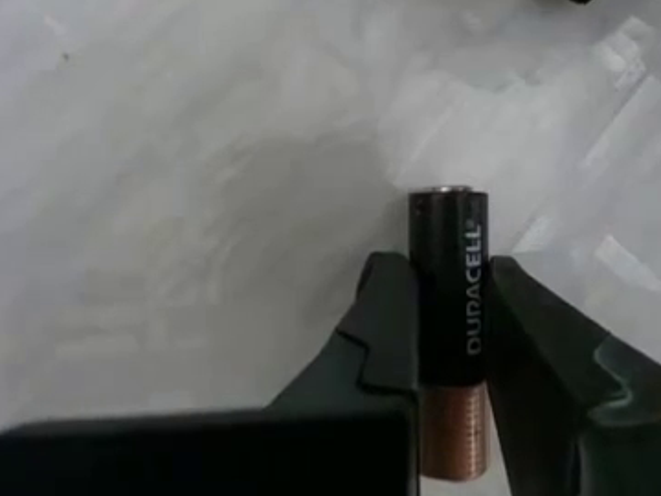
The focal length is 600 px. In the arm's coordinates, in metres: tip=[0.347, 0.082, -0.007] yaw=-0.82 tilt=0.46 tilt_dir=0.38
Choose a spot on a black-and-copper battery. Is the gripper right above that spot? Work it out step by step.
Black-and-copper battery: pixel (447, 210)
Where the gripper would land: (465, 297)
Error right in the picture: about -0.006 m
Error up in the picture: about 0.015 m
Picture right, in the arm's axes = (cos(yaw), sin(yaw)) = (cos(-0.82), sin(-0.82)) = (0.682, -0.731)
Picture up, in the arm's axes = (-sin(yaw), cos(yaw)) = (0.731, 0.682)
Move = error right * picture right + error up * picture up = -0.006 * (0.682, -0.731) + 0.015 * (0.731, 0.682) = (0.007, 0.015) m
Goal = tip + move = (0.347, 0.082) + (0.007, 0.015) = (0.354, 0.097) m
Distance to move = sqrt(0.007^2 + 0.015^2) = 0.017 m
Lined up (within 0.02 m)? 0.017 < 0.02, so yes
